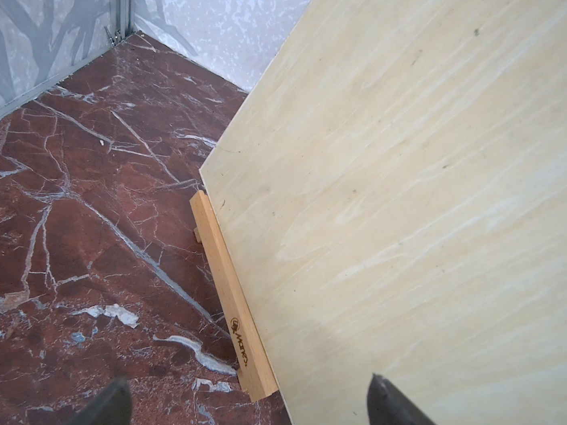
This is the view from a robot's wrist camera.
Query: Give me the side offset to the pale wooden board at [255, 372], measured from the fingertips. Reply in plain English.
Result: To be in line with the pale wooden board at [255, 372], the fingertips should slide 0.7 cm right.
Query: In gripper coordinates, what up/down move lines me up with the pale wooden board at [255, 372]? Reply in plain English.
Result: The TCP, moving up or down in the tool frame to center on the pale wooden board at [255, 372], needs to go 10.2 cm down.
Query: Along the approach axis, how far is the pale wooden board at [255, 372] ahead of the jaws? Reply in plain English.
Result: The remaining forward travel before the fingers are even with the pale wooden board at [255, 372] is 8.7 cm.
